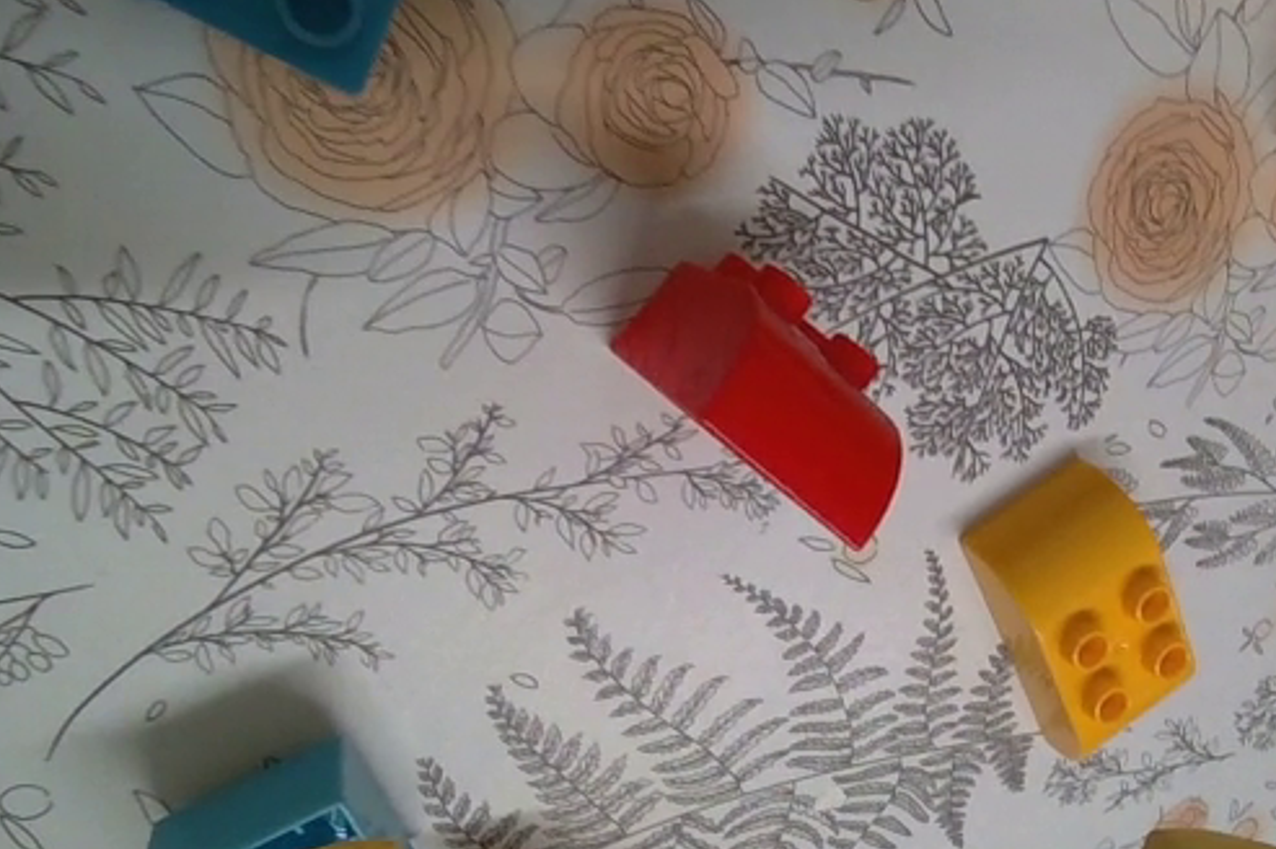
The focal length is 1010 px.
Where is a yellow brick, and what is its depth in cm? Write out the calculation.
Pixel: (1083, 601)
Opposite edges: (1032, 480), (1135, 717)
Apparent size = sqrt((1135 - 1032)**2 + (717 - 480)**2) = 258 px
Actual size ~ 5.5 cm
Distance from the camera = focal length * actual size / apparent size = 1010 * 5.5 / 258 = 21.5 cm
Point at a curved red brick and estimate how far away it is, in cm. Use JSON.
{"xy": [759, 394], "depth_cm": 13.0}
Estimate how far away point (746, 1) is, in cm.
15.6
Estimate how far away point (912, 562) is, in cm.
20.4
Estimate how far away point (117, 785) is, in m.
0.161
